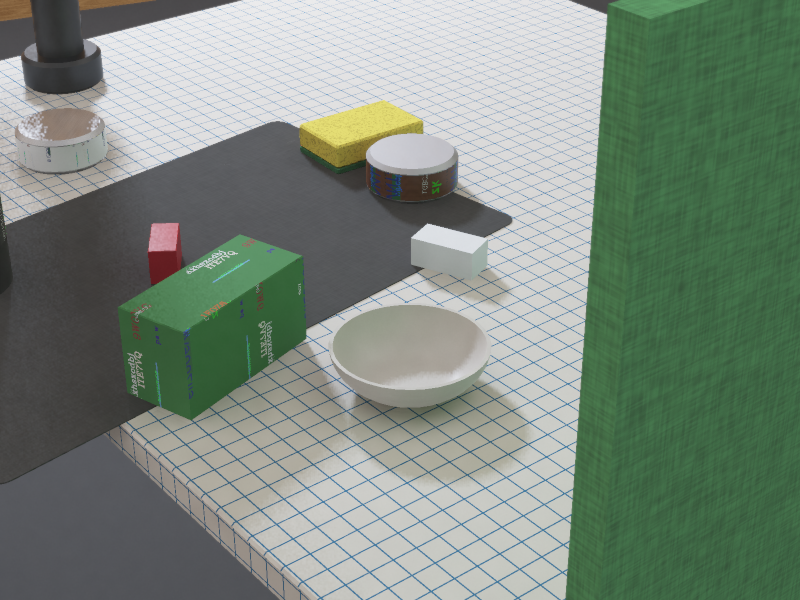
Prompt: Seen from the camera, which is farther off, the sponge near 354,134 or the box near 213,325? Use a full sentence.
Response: Between the sponge near 354,134 and the box near 213,325, the object deeper in the scene is the sponge.

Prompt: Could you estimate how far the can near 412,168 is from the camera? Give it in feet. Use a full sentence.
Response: As far as I can tell, the can near 412,168 is 4.3 ft from the camera.

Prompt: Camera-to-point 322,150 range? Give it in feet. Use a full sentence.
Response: Point 322,150 lies at roughly 4.6 ft from the camera.

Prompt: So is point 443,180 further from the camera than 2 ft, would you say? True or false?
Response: True.

